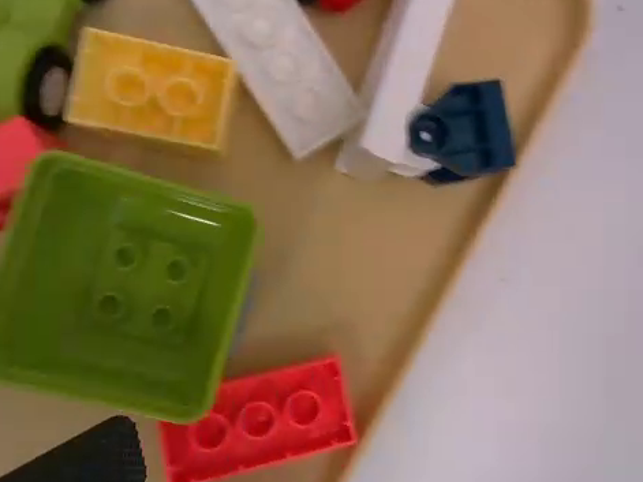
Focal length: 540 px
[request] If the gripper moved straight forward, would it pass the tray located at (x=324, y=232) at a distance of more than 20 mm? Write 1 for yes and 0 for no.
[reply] 1
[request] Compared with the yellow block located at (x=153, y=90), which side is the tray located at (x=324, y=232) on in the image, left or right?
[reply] right
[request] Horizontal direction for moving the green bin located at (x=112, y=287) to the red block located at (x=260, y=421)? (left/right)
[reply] right
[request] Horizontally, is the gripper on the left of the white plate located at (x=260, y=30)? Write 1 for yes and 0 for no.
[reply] 0
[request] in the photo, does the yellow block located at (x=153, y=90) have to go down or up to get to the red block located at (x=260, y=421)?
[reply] down
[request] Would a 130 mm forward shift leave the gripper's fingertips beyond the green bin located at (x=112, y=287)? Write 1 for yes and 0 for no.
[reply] 1
